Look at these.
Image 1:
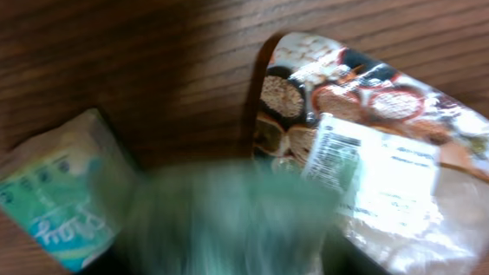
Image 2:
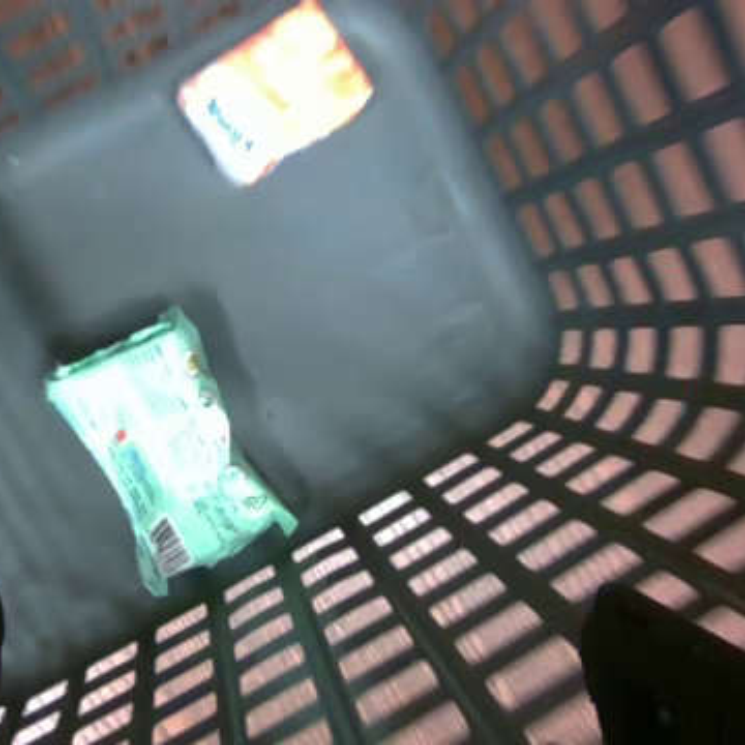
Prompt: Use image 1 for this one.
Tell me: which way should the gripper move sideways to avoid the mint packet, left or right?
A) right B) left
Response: A)

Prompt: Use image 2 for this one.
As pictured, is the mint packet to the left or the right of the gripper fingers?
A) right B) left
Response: B)

